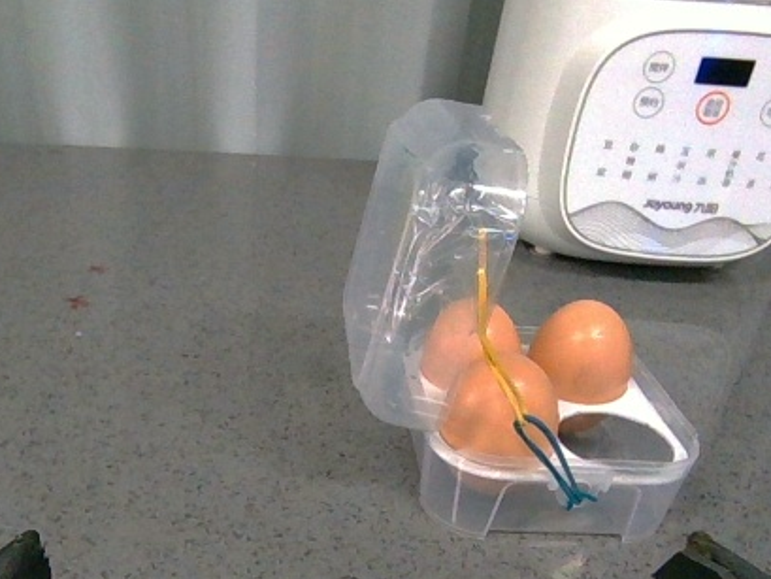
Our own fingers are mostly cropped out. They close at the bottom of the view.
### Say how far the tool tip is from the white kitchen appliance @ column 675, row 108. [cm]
About 43 centimeters.

